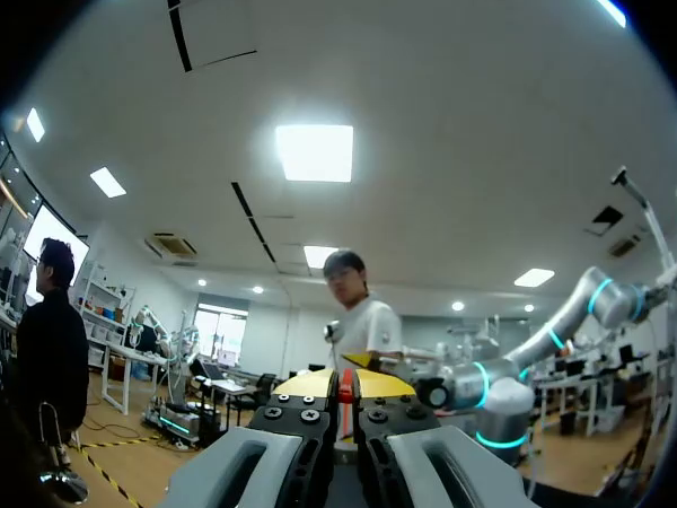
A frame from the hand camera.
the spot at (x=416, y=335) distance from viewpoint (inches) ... 182.0
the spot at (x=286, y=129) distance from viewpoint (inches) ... 62.1
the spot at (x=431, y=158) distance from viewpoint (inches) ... 68.8
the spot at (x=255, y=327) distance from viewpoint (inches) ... 190.5
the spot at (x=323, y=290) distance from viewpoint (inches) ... 166.4
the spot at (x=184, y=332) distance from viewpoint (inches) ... 102.3
